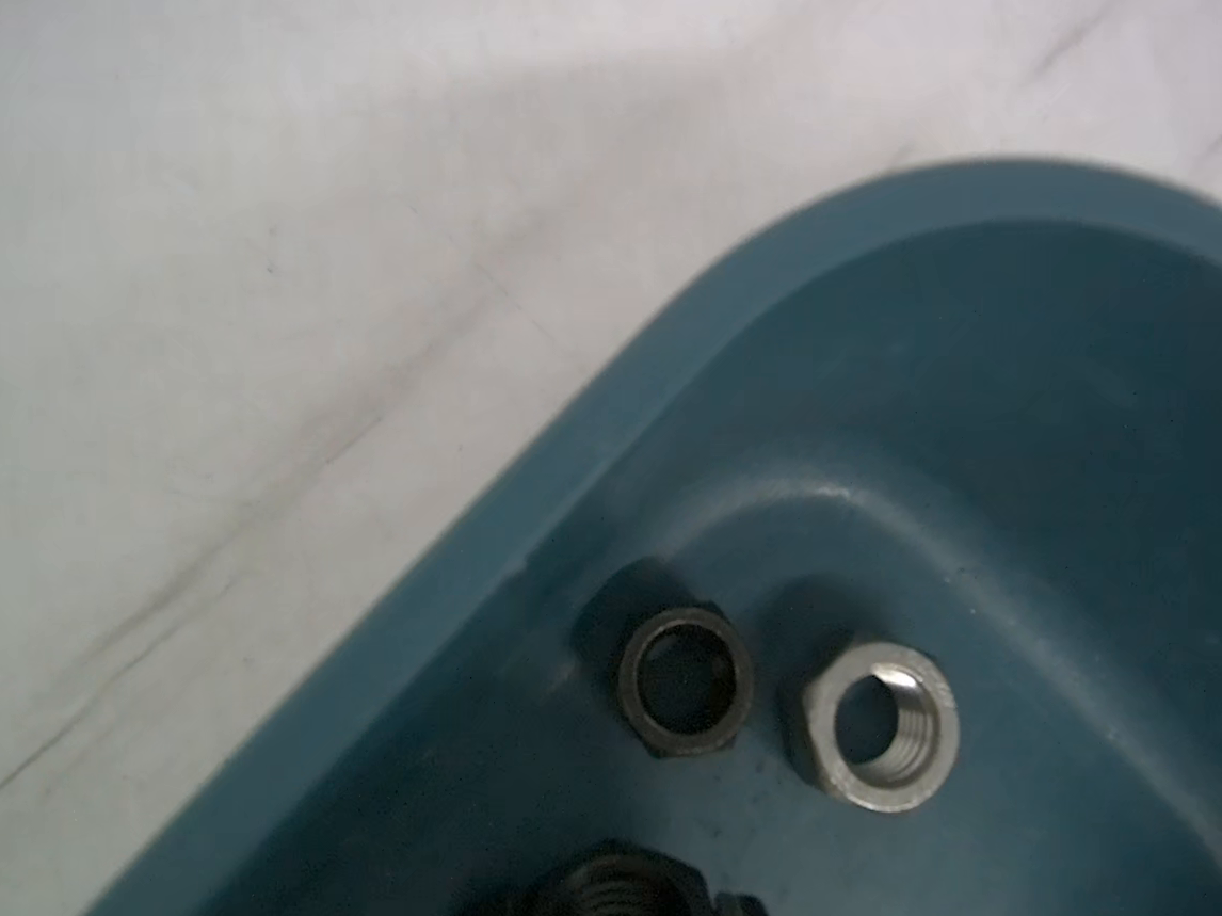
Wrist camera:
Estimate the small silver nut located at (889, 782)'s real width, not how big it looks in the image. Report lengths in mm. Format: JSON
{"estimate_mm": 24}
What's the depth to the small silver nut located at (889, 782), in mm? Format: JSON
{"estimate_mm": 108}
